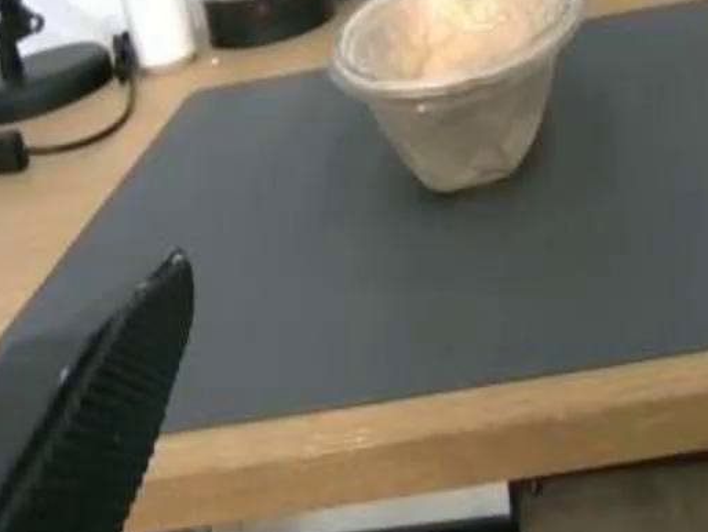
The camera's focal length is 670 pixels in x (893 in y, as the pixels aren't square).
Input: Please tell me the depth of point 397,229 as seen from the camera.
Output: 369 mm
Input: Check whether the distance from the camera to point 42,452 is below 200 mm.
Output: Yes
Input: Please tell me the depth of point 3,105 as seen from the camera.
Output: 710 mm
